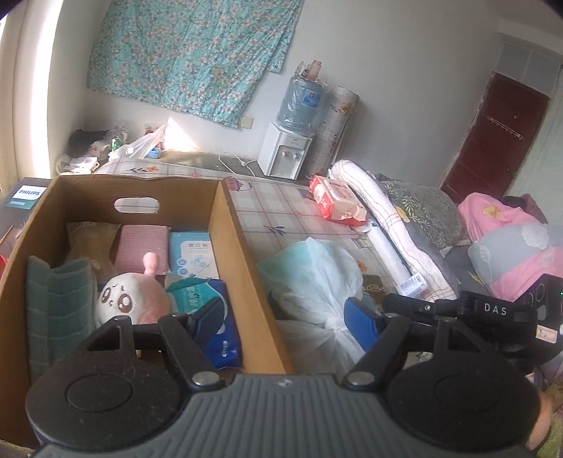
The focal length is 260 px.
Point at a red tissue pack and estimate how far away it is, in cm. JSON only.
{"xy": [334, 200], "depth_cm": 64.5}
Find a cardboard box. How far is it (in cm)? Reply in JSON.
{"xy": [233, 246], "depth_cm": 33.1}
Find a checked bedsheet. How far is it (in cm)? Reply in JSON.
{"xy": [273, 212], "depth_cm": 61.7}
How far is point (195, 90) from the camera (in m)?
1.578
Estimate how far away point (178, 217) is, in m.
0.422
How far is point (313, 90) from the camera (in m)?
1.574
